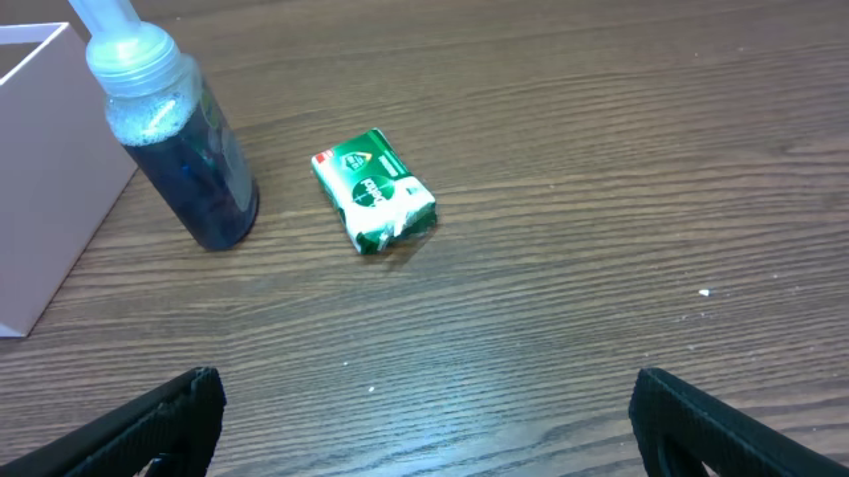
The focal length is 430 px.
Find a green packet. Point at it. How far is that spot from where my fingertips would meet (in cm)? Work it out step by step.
Where the fingertips would meet: at (419, 394), depth ≈ 9.5 cm
Green packet: at (385, 203), depth ≈ 26.4 cm
Forward = object depth - fingertip depth = 26.4 - 9.5 = 16.9 cm
Right of the fingertips ≈ -2.1 cm
Down from the fingertips ≈ -5.5 cm
Straight-line distance = √(forward² + right² + down²) = √(16.9² + (-2.1)² + (-5.5)²) = 17.9 cm
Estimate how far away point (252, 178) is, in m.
0.304
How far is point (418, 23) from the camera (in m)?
0.473
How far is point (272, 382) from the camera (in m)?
0.229
